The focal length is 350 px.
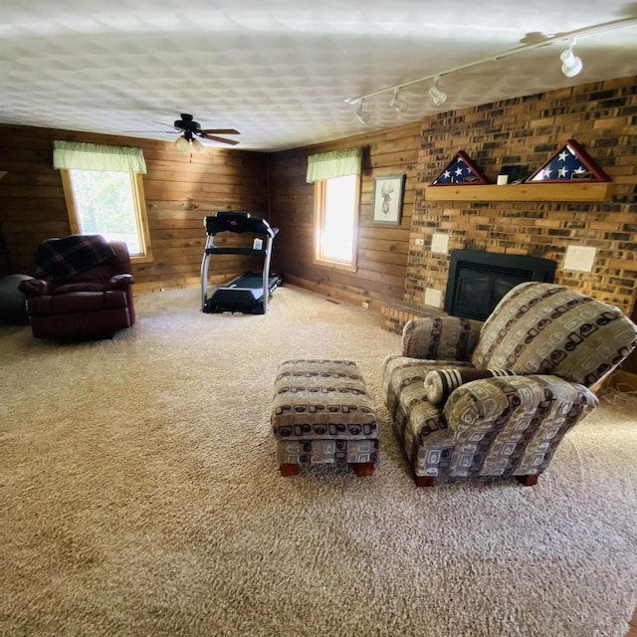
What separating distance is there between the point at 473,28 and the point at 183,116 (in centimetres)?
280

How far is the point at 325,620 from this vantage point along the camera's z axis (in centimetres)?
119

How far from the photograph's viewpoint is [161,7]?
66.5 inches

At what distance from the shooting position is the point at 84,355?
3.15 m

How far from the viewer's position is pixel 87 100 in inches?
126

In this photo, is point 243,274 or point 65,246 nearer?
point 65,246

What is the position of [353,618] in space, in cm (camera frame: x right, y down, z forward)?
(12, 103, 120)

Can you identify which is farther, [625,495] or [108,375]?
[108,375]

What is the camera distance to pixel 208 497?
169 centimetres

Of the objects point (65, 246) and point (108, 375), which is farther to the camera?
point (65, 246)

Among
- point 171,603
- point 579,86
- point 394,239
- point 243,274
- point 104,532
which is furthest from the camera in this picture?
point 243,274

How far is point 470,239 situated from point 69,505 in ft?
11.8

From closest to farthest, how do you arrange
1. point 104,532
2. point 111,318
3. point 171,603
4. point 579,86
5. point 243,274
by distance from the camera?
point 171,603
point 104,532
point 579,86
point 111,318
point 243,274

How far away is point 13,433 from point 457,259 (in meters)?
3.77

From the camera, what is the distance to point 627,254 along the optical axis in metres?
2.52

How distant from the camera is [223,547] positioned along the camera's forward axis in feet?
4.72

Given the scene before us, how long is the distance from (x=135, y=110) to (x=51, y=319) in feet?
7.31

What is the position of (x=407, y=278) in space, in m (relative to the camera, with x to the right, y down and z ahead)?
(1.05, -0.48, 4.13)

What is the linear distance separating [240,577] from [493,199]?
3.28 metres

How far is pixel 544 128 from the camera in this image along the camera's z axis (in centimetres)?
280

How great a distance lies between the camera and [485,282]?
3.36m

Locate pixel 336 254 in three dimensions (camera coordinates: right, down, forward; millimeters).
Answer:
(286, -999, 5426)

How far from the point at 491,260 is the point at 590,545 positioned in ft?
7.75
